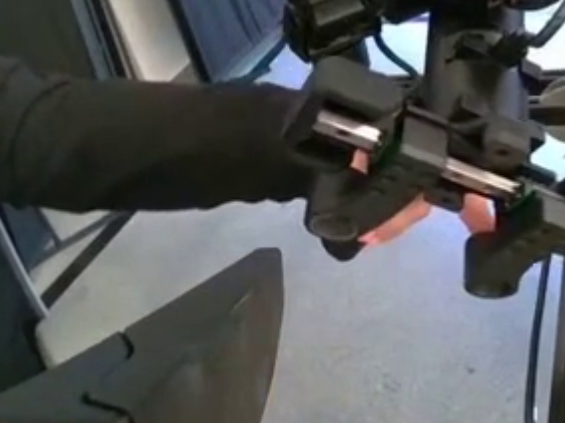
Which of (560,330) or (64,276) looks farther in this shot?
(64,276)

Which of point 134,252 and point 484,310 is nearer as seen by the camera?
point 484,310

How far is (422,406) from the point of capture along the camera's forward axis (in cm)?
131.7

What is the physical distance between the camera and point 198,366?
7.5 cm

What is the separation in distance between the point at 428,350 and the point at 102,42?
66.39 inches

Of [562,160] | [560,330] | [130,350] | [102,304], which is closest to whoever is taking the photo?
[130,350]

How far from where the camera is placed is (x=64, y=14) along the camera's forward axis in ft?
7.570

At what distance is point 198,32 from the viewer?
2.536m

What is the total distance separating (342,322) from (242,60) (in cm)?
153.6

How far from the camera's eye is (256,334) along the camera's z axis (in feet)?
0.306

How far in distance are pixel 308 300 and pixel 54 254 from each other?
955 millimetres

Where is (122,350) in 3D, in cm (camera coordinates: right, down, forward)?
(-1.7, 1.5, 7.5)

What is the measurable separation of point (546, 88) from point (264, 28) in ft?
7.938

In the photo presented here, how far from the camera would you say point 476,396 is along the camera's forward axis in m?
1.287

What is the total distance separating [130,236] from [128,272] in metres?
0.185

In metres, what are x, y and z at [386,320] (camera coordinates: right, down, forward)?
(0.247, 0.253, 1.520)

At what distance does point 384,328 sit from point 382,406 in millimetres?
206

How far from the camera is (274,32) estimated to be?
2.921 meters

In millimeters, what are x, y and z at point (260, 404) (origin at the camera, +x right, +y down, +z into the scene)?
(-3, 28, 98)

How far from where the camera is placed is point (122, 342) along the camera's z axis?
0.077 m

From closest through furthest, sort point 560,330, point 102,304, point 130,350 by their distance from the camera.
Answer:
point 130,350 → point 560,330 → point 102,304

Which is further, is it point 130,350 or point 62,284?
point 62,284

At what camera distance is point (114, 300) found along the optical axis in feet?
6.301
